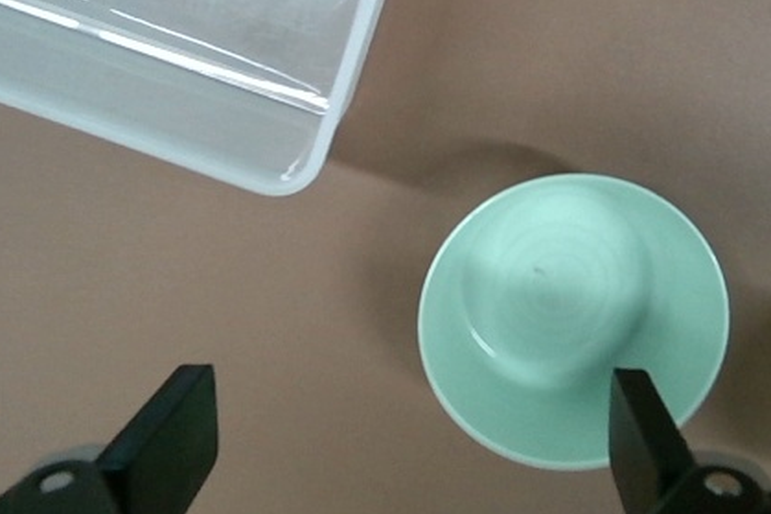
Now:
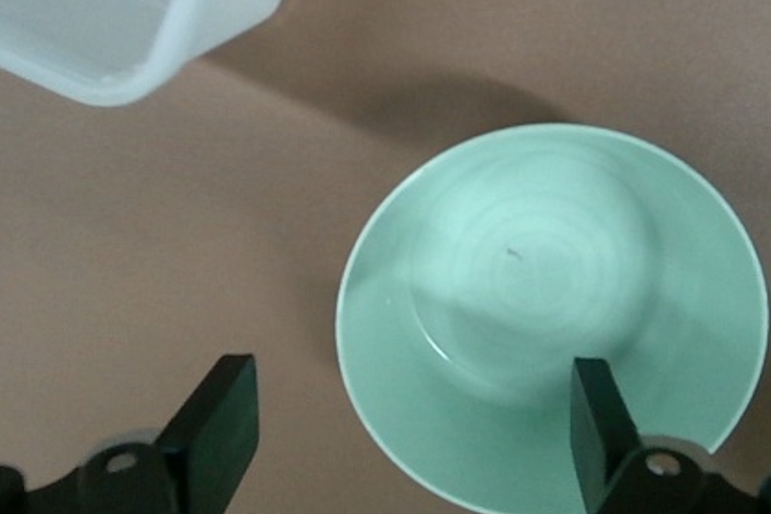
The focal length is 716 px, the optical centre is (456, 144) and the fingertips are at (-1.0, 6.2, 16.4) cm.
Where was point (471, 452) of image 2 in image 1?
[514, 419]
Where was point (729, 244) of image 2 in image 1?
[699, 258]
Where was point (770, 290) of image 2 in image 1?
[731, 288]
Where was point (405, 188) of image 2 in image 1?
[459, 231]
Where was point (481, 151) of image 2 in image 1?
[510, 198]
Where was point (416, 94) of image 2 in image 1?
[456, 159]
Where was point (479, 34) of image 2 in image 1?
[498, 110]
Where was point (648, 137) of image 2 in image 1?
[633, 177]
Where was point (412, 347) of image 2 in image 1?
[468, 349]
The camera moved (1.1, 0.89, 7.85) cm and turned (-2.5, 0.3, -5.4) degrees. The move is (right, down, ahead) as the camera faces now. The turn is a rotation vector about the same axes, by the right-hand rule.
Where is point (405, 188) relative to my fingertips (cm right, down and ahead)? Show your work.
Same point in image 1: (459, 231)
Lens distortion: small
Without the rotation = (459, 231) rotated by (2.5, -0.3, 5.4) degrees = (449, 199)
Parallax in x = 449 - 405 = 44 px
Pixels from centre = 449 - 456 = -7 px
Depth = (focal length · move right - pixels from centre · move ahead) / parallax = (716 · 1.1 - (-7) · 7.85) / 44 = (787.6 - (-54.95)) / 44 = 842.55 / 44 = 19.1 cm
Right of the camera = (x - centre x) · depth / focal length = (405 - 456) · 19.1 / 716 = -1.4 cm
Down from the camera = (y - centre y) · depth / focal length = (188 - 144) · 19.1 / 716 = 1.2 cm
Offset = (right, down, depth) - fingertips = (-1.4, 1.2, 19.1) - (-1.0, 6.2, 16.4) = (-0.4, -5.0, 2.7) cm
Between the fingers? no
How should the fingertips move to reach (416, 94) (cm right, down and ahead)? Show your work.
Same point in image 1: (456, 159)
Lens distortion: small
Without the rotation = (456, 159) rotated by (2.5, -0.3, 5.4) degrees = (452, 128)
Parallax in x = 452 - 416 = 36 px
Pixels from centre = 452 - 456 = -4 px
Depth = (focal length · move right - pixels from centre · move ahead) / parallax = (716 · 1.1 - (-4) · 7.85) / 36 = (787.6 - (-31.4)) / 36 = 819 / 36 = 22.8 cm
Right of the camera = (x - centre x) · depth / focal length = (416 - 456) · 22.8 / 716 = -1.3 cm
Down from the camera = (y - centre y) · depth / focal length = (94 - 144) · 22.8 / 716 = -1.6 cm
Offset = (right, down, depth) - fingertips = (-1.3, -1.6, 22.8) - (-1.0, 6.2, 16.4) = (-0.3, -7.8, 6.4) cm
Between the fingers? no
